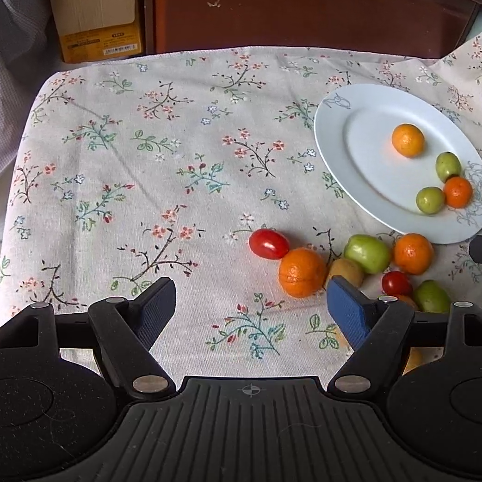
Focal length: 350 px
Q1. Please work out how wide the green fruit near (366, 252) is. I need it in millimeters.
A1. 24 mm.

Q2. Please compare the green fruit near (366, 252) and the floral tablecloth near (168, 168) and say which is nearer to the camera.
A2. The green fruit.

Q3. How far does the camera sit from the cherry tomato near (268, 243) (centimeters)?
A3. 23.0 cm.

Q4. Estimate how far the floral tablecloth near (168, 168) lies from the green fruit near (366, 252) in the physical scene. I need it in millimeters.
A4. 168 mm.

